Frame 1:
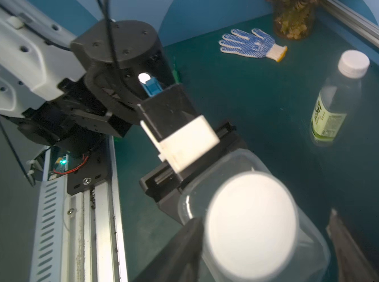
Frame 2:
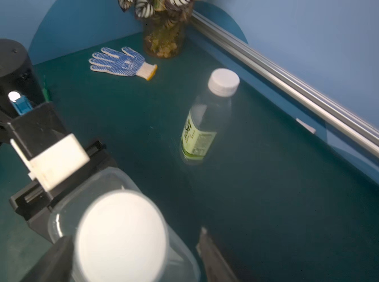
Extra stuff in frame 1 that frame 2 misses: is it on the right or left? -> Left.
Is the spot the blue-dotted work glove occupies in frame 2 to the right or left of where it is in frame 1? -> Left.
